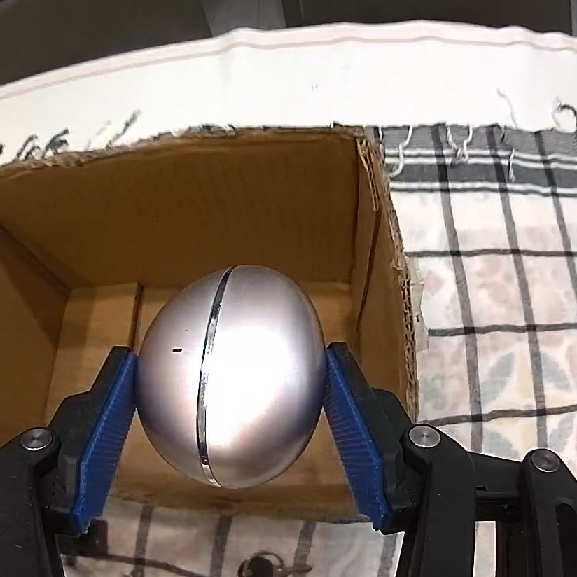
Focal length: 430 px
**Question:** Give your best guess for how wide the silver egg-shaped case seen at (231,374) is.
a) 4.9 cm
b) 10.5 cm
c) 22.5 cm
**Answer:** a)

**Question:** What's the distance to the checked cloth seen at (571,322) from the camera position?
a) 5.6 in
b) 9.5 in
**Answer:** b)

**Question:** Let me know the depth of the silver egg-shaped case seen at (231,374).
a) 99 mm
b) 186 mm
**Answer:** a)

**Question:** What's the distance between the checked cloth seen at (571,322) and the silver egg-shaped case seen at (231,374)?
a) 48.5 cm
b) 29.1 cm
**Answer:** b)

